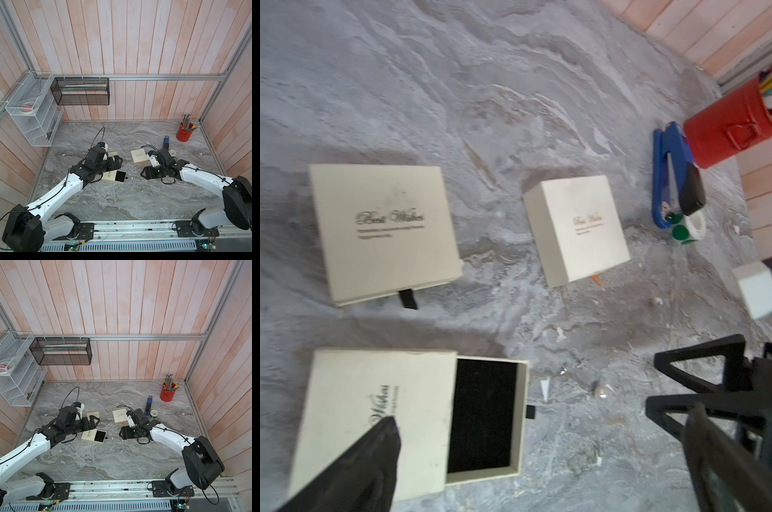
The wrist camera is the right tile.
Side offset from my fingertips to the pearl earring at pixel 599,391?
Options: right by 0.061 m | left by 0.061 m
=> right by 0.061 m
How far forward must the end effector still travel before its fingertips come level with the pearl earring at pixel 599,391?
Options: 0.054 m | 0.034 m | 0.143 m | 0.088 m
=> 0.143 m
